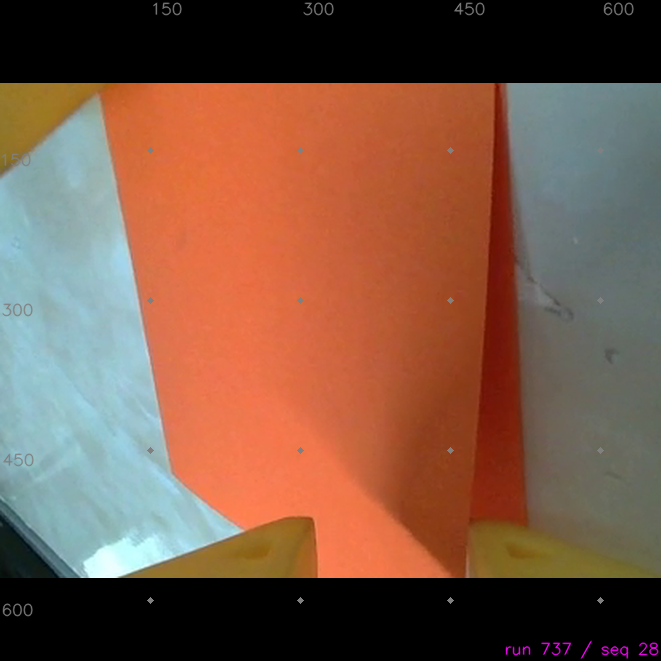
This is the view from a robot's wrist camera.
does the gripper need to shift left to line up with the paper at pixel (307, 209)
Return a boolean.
True
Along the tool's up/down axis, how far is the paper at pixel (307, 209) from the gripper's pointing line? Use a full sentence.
Aligning the fingers with the paper at pixel (307, 209), as seen in the wrist camera, takes a vertical move of 43 millimeters up.
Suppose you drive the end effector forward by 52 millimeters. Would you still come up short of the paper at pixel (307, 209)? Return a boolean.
False
